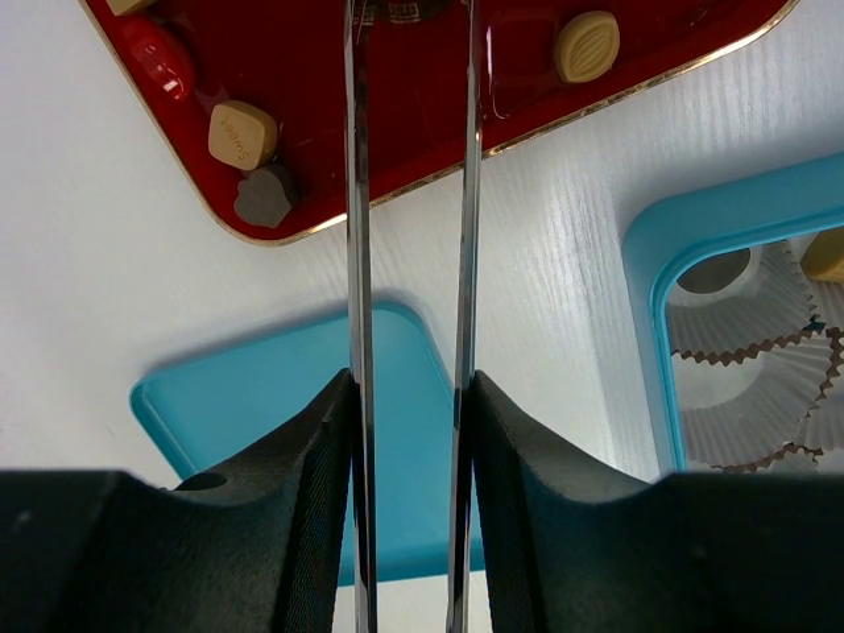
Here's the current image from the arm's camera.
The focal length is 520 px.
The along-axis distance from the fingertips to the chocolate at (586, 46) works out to 4.1 inches.
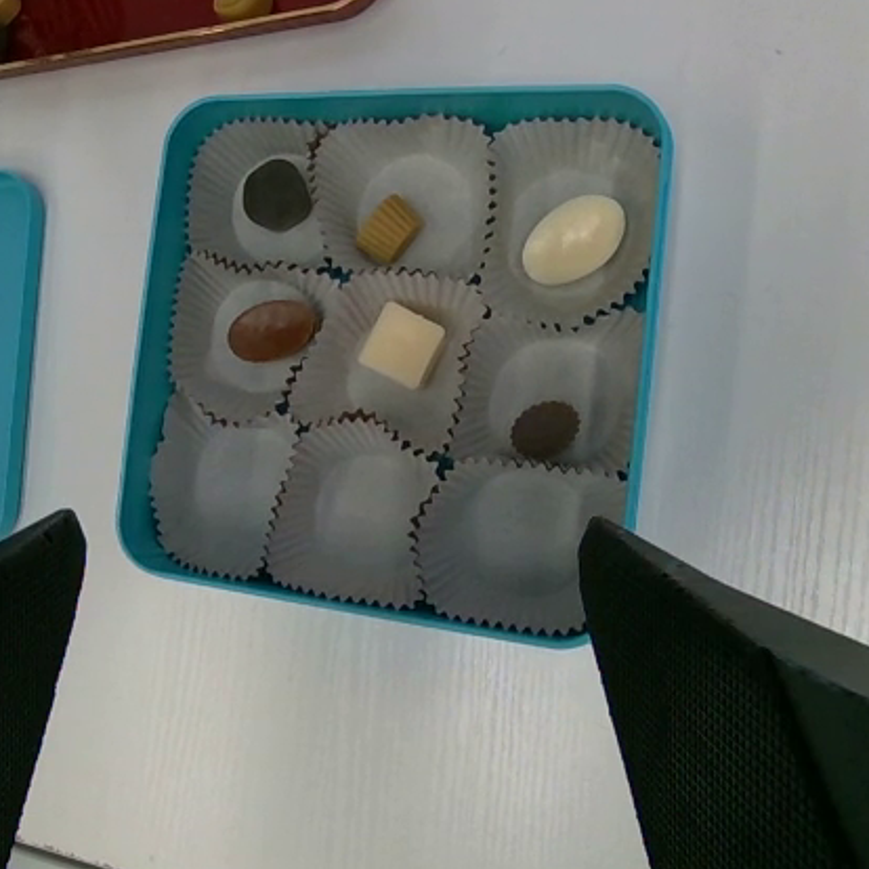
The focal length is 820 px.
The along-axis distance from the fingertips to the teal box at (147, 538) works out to 3.8 inches.
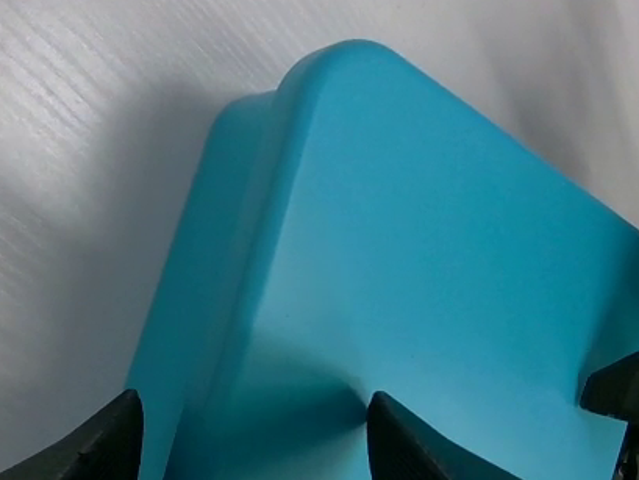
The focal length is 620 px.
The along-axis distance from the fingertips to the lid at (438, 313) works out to 1.0 inches.
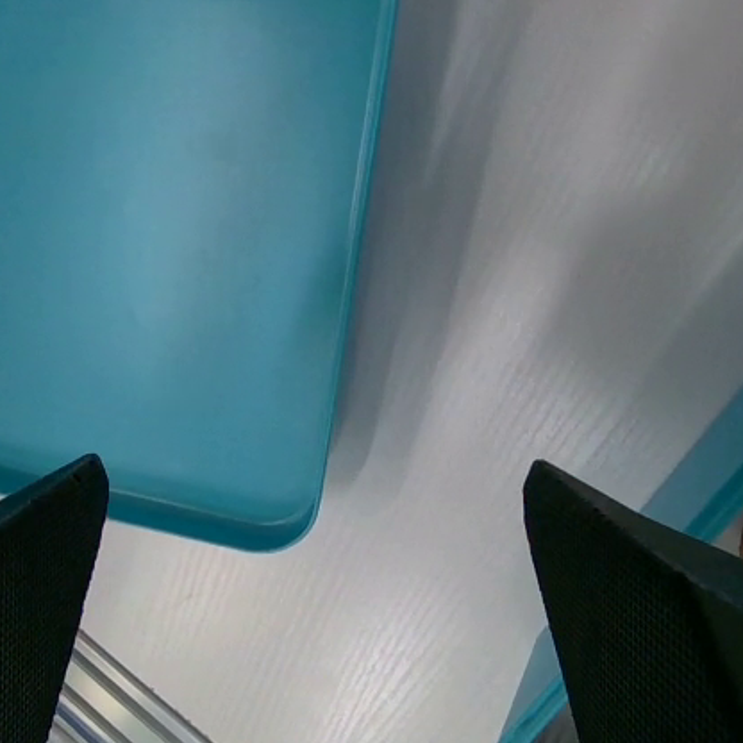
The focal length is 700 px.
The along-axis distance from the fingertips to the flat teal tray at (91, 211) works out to 3.6 inches.
